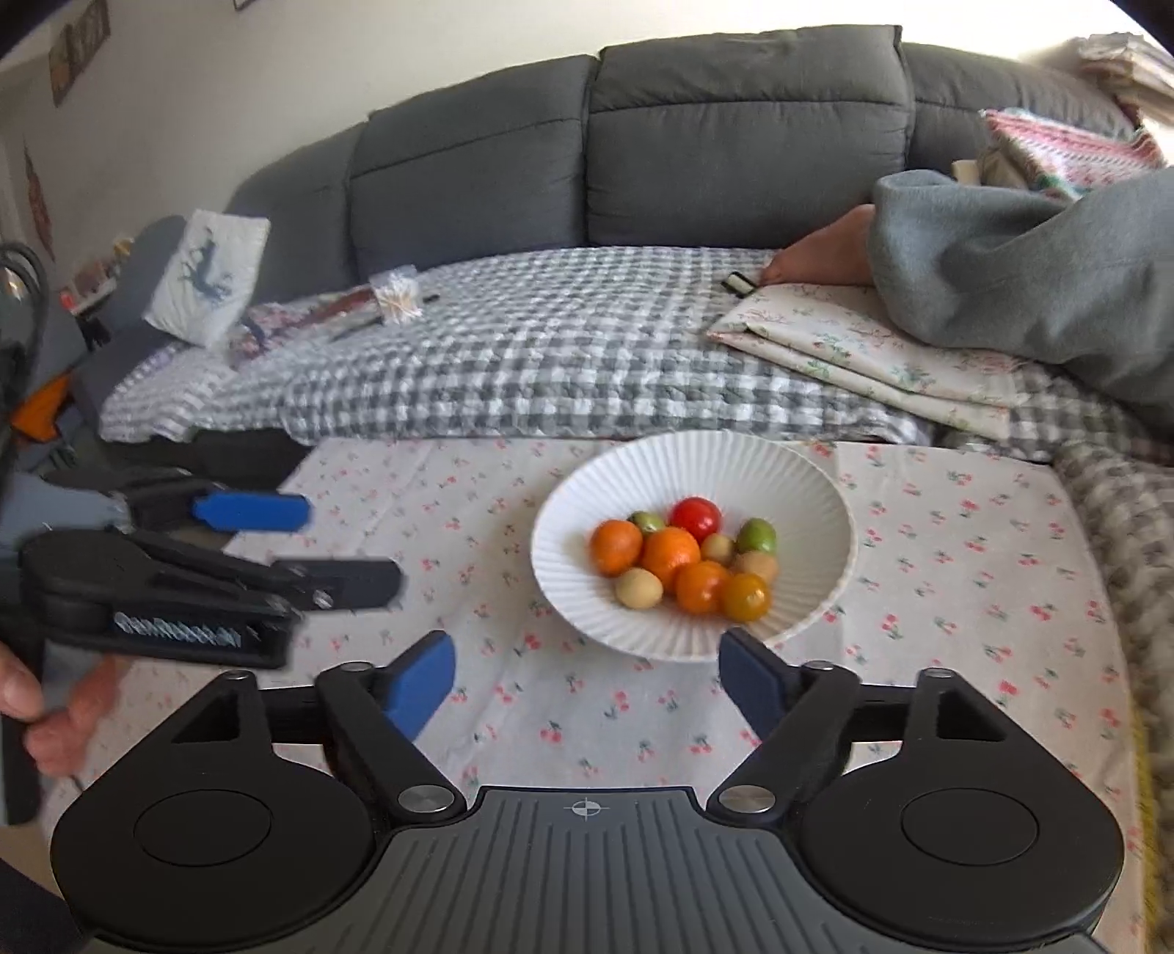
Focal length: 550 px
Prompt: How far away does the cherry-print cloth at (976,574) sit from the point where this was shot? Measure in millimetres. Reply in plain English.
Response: The cherry-print cloth at (976,574) has a depth from the camera of 311 millimetres.

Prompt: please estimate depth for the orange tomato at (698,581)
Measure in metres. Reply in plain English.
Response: In camera coordinates, the orange tomato at (698,581) has a depth of 0.323 metres.

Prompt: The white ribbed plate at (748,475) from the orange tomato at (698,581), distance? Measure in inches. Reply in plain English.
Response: The vector from the white ribbed plate at (748,475) to the orange tomato at (698,581) has a length of 4.9 inches.

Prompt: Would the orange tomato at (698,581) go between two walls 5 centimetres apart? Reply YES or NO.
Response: YES

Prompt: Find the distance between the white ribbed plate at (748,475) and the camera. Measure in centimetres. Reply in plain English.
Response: Relative to the camera, the white ribbed plate at (748,475) sits at a depth of 40.8 centimetres.

